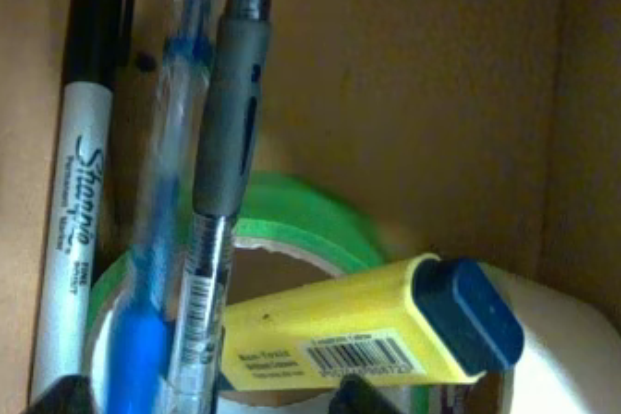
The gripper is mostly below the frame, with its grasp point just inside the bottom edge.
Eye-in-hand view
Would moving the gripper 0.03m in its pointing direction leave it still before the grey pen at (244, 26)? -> yes
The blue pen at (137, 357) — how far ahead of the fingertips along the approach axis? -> 3.6cm
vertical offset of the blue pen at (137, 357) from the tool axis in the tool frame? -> down: 2.2cm
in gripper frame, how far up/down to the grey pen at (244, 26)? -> up: 4.9cm
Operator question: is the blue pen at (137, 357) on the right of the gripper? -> no
